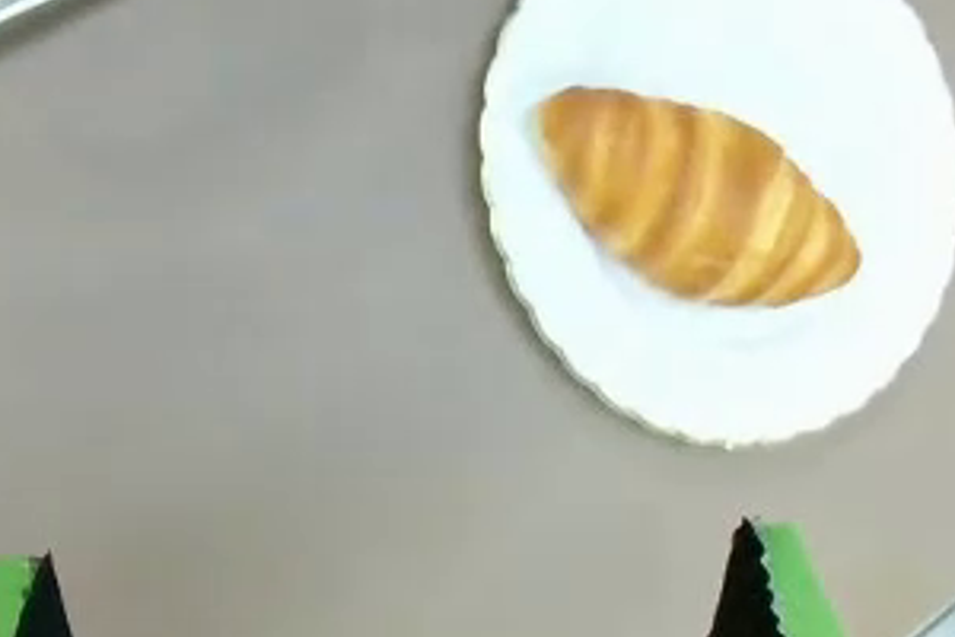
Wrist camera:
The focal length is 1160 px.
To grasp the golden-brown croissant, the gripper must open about 67 mm.
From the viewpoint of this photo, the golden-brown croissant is 399 mm away.
